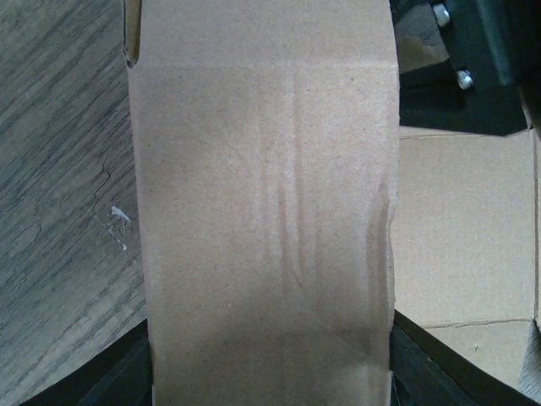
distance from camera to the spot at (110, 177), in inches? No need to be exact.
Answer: 7 inches
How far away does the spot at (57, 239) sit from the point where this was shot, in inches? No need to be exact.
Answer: 7 inches
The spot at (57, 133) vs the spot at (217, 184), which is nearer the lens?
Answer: the spot at (217, 184)
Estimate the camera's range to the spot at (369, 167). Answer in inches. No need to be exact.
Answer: 3 inches
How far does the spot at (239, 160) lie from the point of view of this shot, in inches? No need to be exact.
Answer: 3 inches
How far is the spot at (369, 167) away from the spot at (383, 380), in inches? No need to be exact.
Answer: 2 inches
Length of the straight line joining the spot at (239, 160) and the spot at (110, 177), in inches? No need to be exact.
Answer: 5 inches
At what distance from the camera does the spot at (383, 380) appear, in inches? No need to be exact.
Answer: 3 inches
